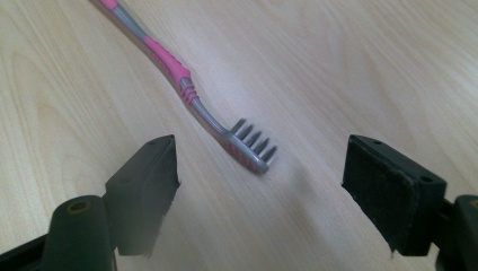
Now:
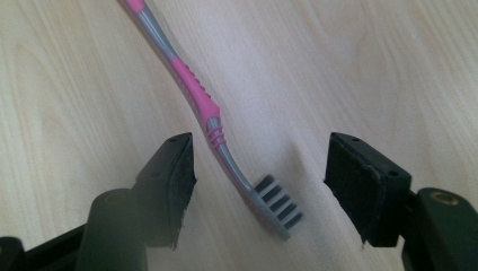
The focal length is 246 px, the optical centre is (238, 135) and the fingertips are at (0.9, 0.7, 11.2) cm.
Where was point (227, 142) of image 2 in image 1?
[200, 98]
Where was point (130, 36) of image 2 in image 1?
[107, 29]
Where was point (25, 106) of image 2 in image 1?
[22, 99]
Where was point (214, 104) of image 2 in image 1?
[184, 68]
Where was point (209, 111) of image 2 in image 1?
[180, 73]
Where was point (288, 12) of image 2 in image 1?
out of view
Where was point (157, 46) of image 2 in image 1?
[130, 32]
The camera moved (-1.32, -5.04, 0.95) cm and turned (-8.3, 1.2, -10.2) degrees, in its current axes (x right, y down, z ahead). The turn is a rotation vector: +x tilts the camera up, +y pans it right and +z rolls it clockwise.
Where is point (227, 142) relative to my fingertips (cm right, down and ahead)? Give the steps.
Match in image 1: (200, 98)
Lens distortion: small
Corrected for the turn = (200, 98) rotated by (8.3, -1.2, 10.2) degrees = (204, 54)
Parallax in y = 54 - 142 = -88 px
Pixels from centre = 54 - 135 = -81 px
Depth = (focal length * move down - pixels from centre * move ahead) / parallax = (246 * (-5.04) - (-81) * 0.95) / (-88) = (-1239.84 - (-76.95)) / (-88) = -1162.89 / (-88) = 13.2 cm
Right of the camera = (x - centre x) * depth / focal length = (227 - 238) * 13.2 / 246 = -0.6 cm
Down from the camera = (y - centre y) * depth / focal length = (142 - 135) * 13.2 / 246 = 0.4 cm
From the fingertips = (right, down, depth) - fingertips = (-0.6, 0.4, 13.2) - (0.9, 0.7, 11.2) = (-1.5, -0.3, 2.0) cm
Would the fingertips close on that exact spot? no
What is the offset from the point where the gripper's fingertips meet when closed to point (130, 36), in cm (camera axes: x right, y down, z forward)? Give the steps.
Match in image 1: (107, 29)
Lens distortion: small
Corrected for the turn = (107, 29) rotated by (8.3, -1.2, 10.2) degrees = (115, -43)
Parallax in y = -43 - 36 = -79 px
Pixels from centre = -43 - 135 = -178 px
Depth = (focal length * move down - pixels from centre * move ahead) / parallax = (246 * (-5.04) - (-178) * 0.95) / (-79) = (-1239.84 - (-169.1)) / (-79) = -1070.74 / (-79) = 13.6 cm
Right of the camera = (x - centre x) * depth / focal length = (130 - 238) * 13.6 / 246 = -6.0 cm
Down from the camera = (y - centre y) * depth / focal length = (36 - 135) * 13.6 / 246 = -5.5 cm
From the fingertips = (right, down, depth) - fingertips = (-6.0, -5.5, 13.6) - (0.9, 0.7, 11.2) = (-6.9, -6.2, 2.4) cm
Would the fingertips close on that exact spot? no
